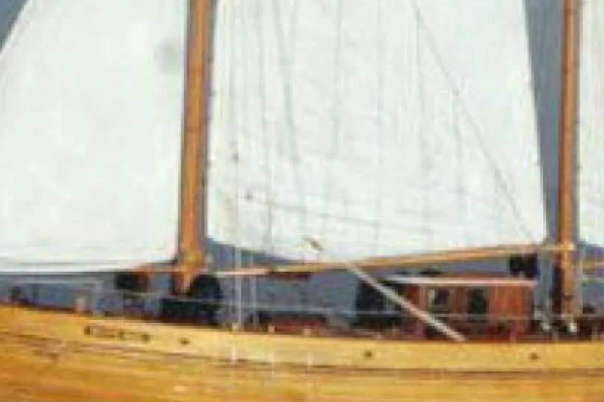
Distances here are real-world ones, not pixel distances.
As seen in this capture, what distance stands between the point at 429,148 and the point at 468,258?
8.31ft

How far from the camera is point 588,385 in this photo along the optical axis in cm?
4116

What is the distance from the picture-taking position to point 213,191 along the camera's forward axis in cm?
3902

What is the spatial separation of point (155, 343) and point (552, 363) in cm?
889

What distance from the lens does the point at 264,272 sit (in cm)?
3921

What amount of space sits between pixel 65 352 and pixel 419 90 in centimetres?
987

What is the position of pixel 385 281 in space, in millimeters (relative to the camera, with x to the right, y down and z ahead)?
(1782, 1727, 40790)

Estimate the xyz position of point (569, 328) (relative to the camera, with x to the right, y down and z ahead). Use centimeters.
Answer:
(582, 277, 4144)

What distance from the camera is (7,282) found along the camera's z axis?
37.8 m

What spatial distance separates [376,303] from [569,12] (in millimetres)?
8563

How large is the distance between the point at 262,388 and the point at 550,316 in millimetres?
7025

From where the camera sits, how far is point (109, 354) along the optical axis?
120 feet

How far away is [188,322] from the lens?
3732 cm

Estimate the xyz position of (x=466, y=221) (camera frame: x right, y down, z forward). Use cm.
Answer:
(356, 44, 4127)

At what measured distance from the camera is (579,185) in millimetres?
43856

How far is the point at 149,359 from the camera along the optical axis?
3691 centimetres

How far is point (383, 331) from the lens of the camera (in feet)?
130

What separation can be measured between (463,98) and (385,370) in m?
6.43
